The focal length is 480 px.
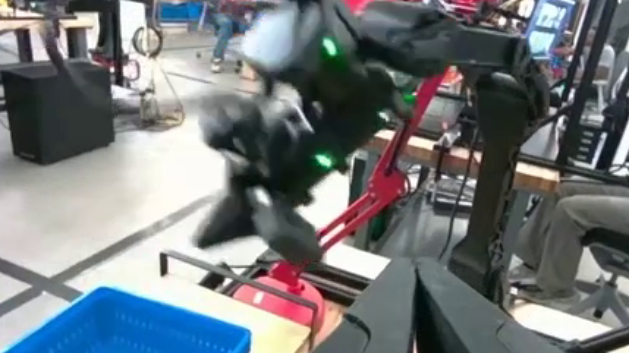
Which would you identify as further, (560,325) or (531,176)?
(531,176)

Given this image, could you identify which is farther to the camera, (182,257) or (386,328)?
(182,257)

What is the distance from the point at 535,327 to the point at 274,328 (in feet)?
1.661

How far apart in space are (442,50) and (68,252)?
2.496 meters

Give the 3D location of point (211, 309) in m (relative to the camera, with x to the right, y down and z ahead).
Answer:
(-0.113, 0.149, 0.542)

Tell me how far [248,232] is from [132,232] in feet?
8.181

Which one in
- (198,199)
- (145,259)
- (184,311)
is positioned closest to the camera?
(184,311)

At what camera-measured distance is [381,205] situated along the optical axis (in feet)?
2.202

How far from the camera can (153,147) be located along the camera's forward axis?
12.848 feet

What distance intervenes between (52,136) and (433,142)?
104.38 inches

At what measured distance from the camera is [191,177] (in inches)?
135.45

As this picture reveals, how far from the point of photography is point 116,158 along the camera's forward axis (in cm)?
362.0

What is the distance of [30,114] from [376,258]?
305.1 centimetres

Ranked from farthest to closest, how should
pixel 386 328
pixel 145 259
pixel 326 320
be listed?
1. pixel 145 259
2. pixel 326 320
3. pixel 386 328

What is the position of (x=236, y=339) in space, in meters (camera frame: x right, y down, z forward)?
(-0.066, 0.140, 0.414)

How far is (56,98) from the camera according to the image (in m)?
3.313

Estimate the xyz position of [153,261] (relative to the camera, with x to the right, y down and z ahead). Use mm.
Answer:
(-785, 423, 2440)

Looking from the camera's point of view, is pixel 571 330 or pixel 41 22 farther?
pixel 41 22

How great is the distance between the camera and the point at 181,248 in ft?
8.455

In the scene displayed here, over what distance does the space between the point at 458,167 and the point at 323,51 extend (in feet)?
4.912

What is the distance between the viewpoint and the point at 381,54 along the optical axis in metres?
0.336

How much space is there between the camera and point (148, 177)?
3371 millimetres

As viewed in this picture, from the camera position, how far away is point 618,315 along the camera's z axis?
2089 millimetres
